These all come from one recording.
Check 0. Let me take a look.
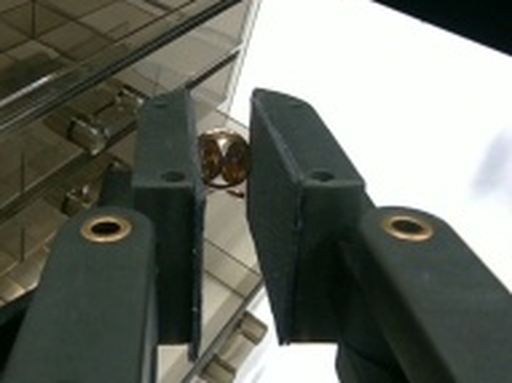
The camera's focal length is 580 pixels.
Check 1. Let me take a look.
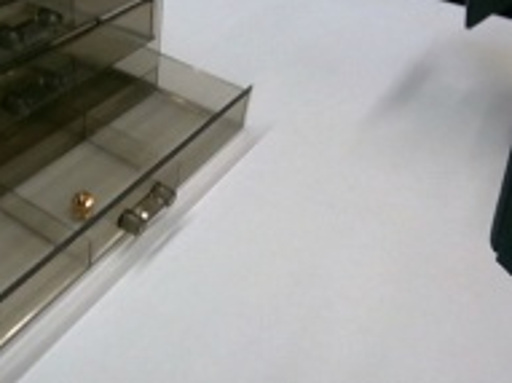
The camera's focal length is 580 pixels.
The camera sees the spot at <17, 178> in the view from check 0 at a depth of 6.7 in.
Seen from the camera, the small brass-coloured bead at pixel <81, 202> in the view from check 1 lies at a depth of 11.2 in.
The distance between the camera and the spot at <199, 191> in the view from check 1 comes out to 12.5 in.
